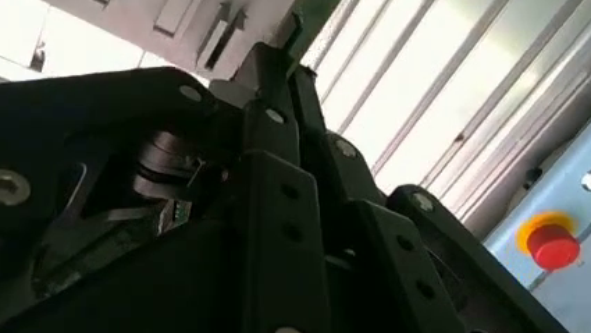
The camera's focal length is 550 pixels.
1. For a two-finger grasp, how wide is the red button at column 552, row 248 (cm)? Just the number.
2.7
